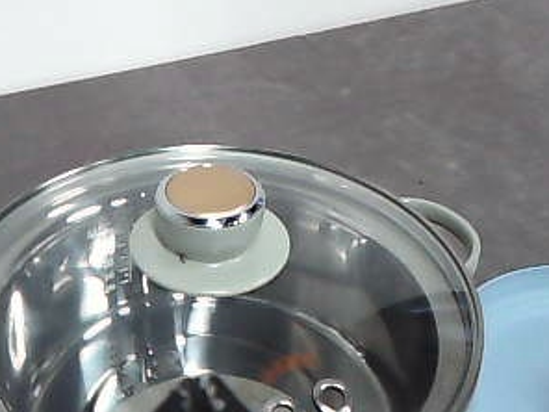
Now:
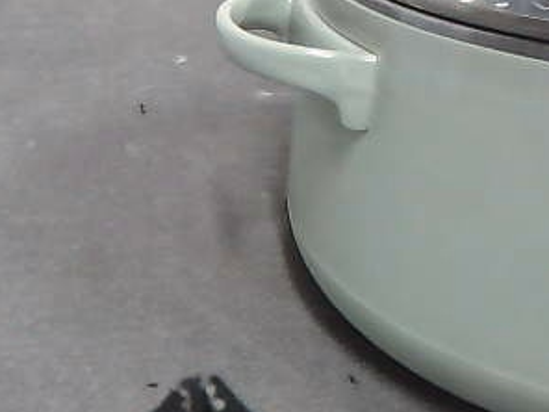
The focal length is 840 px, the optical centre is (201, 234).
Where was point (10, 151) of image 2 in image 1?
out of view
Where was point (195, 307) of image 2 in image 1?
out of view
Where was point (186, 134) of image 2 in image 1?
out of view
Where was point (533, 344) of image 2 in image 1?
out of view
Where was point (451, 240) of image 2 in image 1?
out of view
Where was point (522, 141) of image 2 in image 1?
out of view
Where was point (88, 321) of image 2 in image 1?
out of view
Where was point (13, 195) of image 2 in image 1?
out of view
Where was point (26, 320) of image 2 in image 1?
out of view
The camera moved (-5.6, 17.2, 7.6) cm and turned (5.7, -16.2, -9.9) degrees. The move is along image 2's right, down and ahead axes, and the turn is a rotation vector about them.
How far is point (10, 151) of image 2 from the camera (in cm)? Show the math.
Match in image 1: out of view, so can't triangulate
Estimated depth: about 47.0 cm
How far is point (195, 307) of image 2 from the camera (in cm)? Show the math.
Match in image 1: out of view, so can't triangulate
Estimated depth: about 34.8 cm
